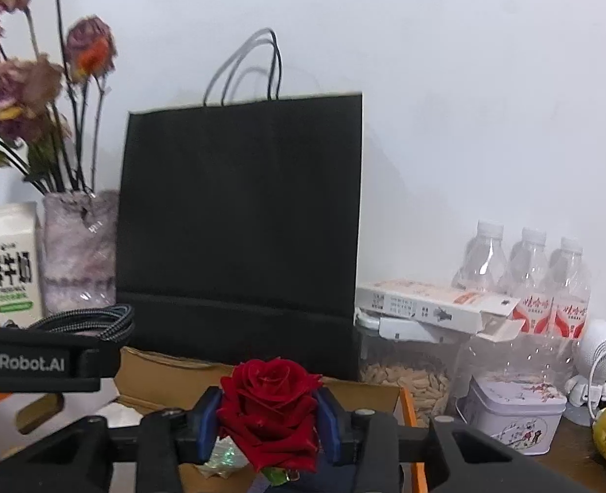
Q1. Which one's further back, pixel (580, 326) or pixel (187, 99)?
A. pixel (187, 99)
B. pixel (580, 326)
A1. A

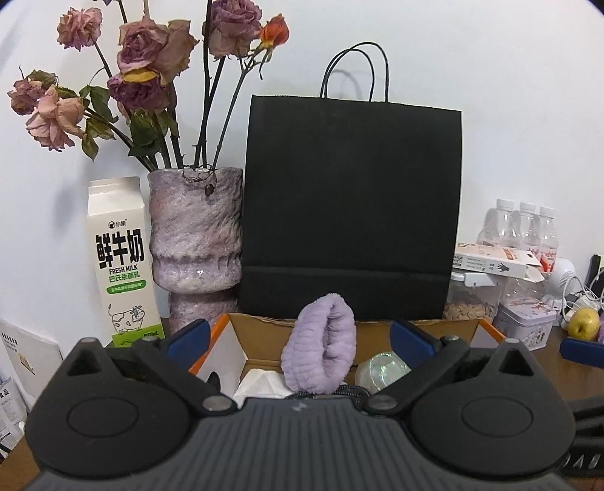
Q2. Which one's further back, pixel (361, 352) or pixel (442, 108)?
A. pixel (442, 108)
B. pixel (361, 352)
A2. A

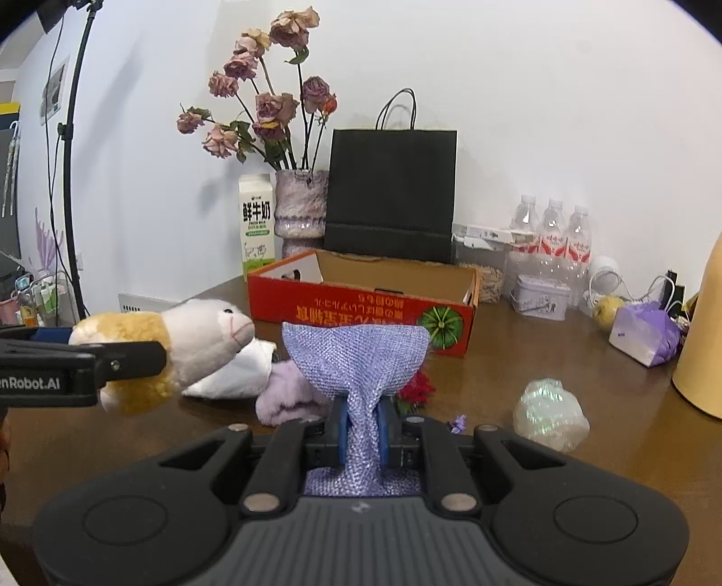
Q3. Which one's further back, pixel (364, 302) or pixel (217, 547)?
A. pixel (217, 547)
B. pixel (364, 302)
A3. B

